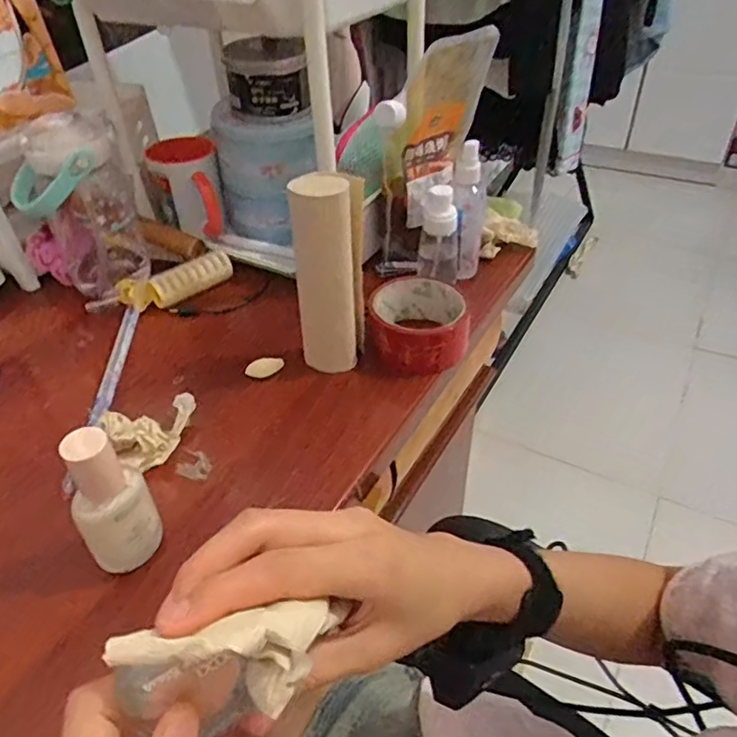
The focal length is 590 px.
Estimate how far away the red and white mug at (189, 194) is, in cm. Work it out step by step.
Opposite edges: (203, 135), (203, 239)
Physical size ≈ 12.2 cm
Size in pixels = 239 - 135 = 104 px
Depth = focal length * physical size / size in pixels = 590 * 12.2 / 104 = 69.2 cm
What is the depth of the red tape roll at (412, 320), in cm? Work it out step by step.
Opposite edges: (367, 322), (470, 322)
Physical size ≈ 9.3 cm
Size in pixels = 470 - 367 = 103 px
Depth = focal length * physical size / size in pixels = 590 * 9.3 / 103 = 53.3 cm
